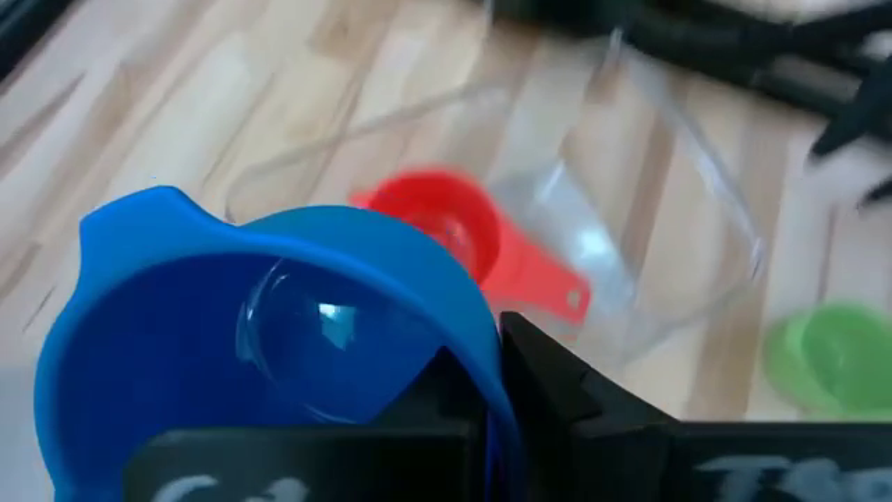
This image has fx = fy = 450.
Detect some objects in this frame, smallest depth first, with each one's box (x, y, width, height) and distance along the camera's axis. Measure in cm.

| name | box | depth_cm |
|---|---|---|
| red measuring cup | [351, 166, 240, 158] | 29.0 |
| green measuring cup | [764, 303, 128, 117] | 30.5 |
| clear plastic container | [226, 45, 536, 325] | 34.9 |

